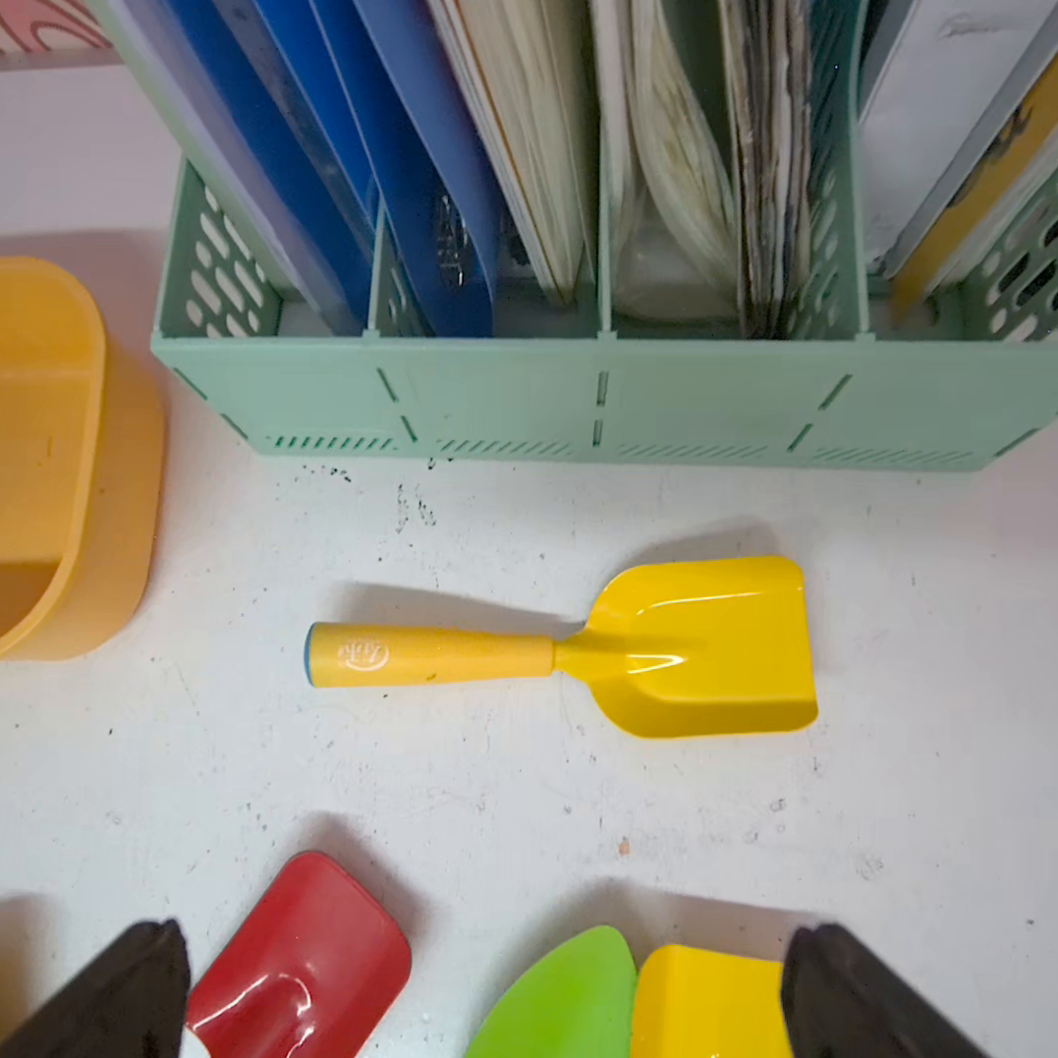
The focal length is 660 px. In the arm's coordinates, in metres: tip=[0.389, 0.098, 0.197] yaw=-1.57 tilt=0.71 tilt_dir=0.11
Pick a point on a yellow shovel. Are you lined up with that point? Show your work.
Yellow shovel: at (691, 652)
Going straight down, the gripper lands at: (544, 835)
Gap right in the image ≈ 0.063 m
Gap up in the image ≈ 0.071 m
Image right, in the arm's axes = (cos(yaw), sin(yaw)) = (cos(-1.57), sin(-1.57)) = (0.001, -1.000)
Image up, in the arm's axes = (-sin(yaw), cos(yaw)) = (1.000, 0.001)
Move = gap right × image right + gap up × image up = 0.063 × (0.001, -1.000) + 0.071 × (1.000, 0.001) = (0.071, -0.063) m
Goal = tip + move = (0.389, 0.098) + (0.071, -0.063) = (0.460, 0.035) m
Length of the move = √(0.071² + (-0.063)²) = 0.095 m
Lined up (within 0.02 m)? 0.095 ≥ 0.02, so no
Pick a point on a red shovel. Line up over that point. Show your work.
Red shovel: at (305, 979)
Going straight down, the gripper lands at: (544, 835)
Gap right in the image ≈ -0.097 m
Gap up in the image ≈ -0.053 m
Image right, in the arm's axes = (cos(yaw), sin(yaw)) = (cos(-1.57), sin(-1.57)) = (0.001, -1.000)
Image up, in the arm's axes = (-sin(yaw), cos(yaw)) = (1.000, 0.001)
Move = gap right × image right + gap up × image up = -0.097 × (0.001, -1.000) + (-0.053) × (1.000, 0.001) = (-0.053, 0.097) m
Goal = tip + move = (0.389, 0.098) + (-0.053, 0.097) = (0.336, 0.195) m
Length of the move = √((-0.053)² + 0.097²) = 0.111 m
Already lined up (within 0.02 m)? 0.111 ≥ 0.02, so no
